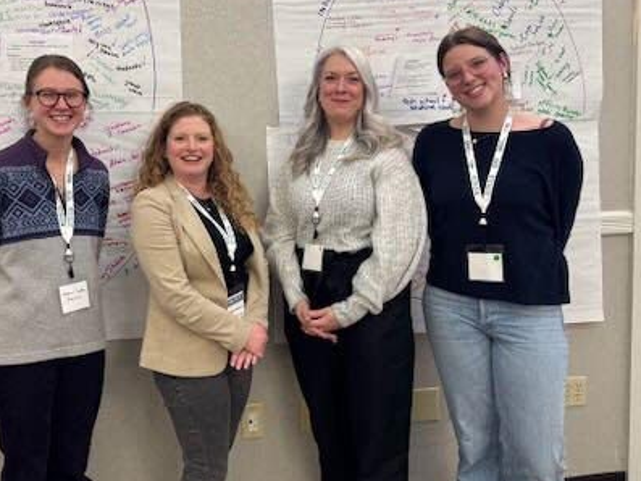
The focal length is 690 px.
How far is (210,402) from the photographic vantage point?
1.80m

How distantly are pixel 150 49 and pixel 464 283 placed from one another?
3.70 ft

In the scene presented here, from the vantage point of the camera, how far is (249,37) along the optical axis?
207 centimetres

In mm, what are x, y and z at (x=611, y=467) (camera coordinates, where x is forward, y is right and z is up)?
(2660, 1037, -809)

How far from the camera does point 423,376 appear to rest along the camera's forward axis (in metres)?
2.41

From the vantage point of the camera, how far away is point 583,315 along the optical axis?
2522 millimetres

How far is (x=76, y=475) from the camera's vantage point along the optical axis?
185 cm

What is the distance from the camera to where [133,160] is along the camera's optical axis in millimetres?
2035

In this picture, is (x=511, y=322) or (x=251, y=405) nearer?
(x=511, y=322)

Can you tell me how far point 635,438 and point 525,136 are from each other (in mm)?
1394

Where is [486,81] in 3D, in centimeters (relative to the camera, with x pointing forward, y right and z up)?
(179, 42, 41)

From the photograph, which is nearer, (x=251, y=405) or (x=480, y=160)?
(x=480, y=160)

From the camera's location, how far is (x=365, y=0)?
2.17 meters

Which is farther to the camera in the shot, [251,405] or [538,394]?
[251,405]

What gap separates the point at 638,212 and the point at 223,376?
159 cm

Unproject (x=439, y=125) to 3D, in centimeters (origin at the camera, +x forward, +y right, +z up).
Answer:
(197, 34, 33)

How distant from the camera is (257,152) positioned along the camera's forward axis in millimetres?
2138

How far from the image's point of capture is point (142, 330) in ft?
6.89

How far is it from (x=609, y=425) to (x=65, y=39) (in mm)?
2289

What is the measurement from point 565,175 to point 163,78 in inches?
46.0

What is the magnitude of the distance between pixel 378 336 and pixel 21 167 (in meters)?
1.02
